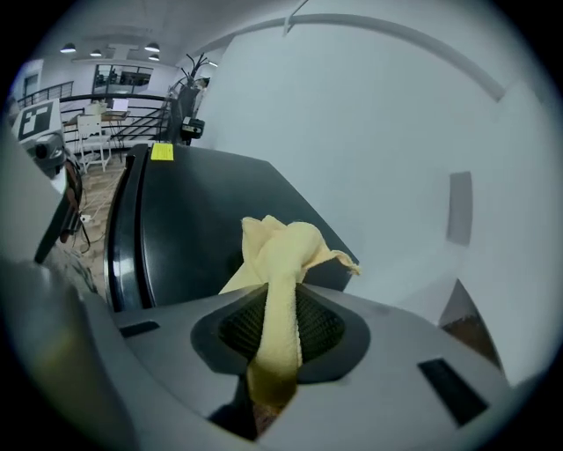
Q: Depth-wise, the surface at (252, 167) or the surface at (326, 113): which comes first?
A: surface at (252, 167)
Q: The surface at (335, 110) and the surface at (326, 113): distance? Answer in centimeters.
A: 4.2
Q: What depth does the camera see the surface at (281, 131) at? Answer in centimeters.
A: 64.6
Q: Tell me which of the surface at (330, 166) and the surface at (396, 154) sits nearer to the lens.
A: surface at (396, 154)
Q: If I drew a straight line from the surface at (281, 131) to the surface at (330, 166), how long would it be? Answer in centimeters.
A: 34.3
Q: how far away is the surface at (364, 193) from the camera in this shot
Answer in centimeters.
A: 48.3
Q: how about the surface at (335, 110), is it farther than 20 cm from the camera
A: yes
